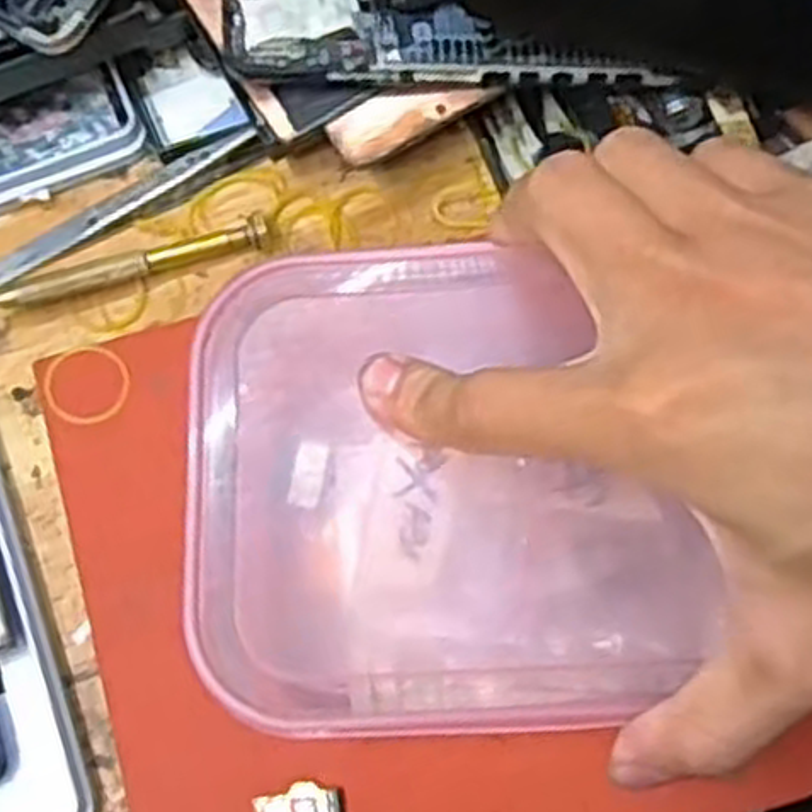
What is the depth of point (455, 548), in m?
0.303
